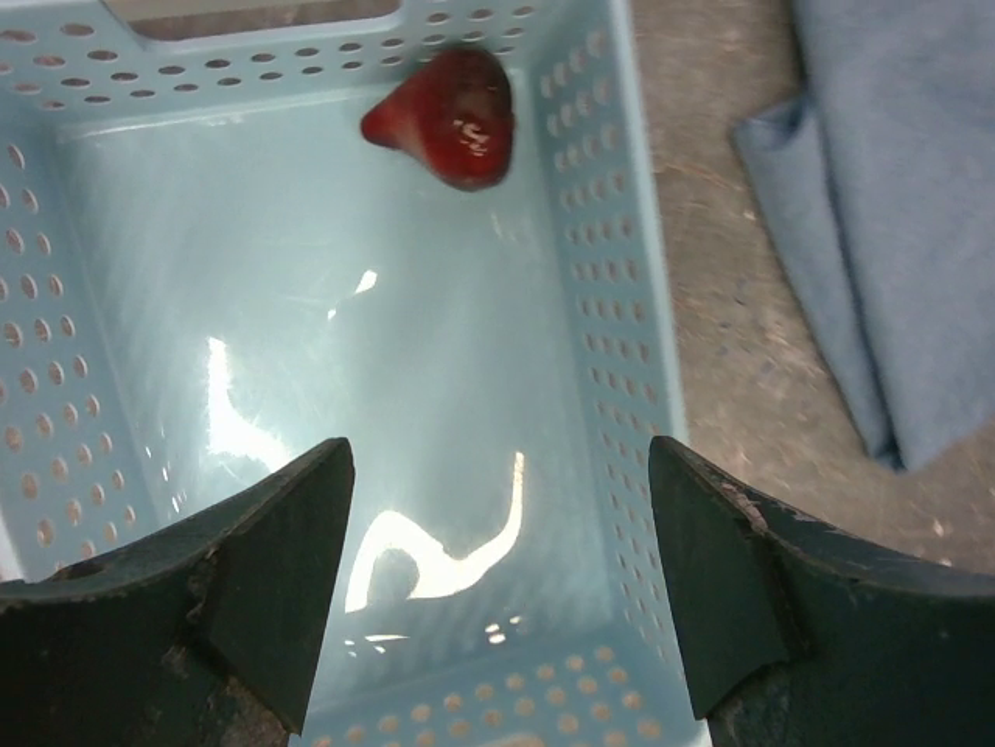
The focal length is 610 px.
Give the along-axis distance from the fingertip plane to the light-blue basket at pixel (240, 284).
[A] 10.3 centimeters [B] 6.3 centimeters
A
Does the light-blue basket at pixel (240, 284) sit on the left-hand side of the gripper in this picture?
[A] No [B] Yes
B
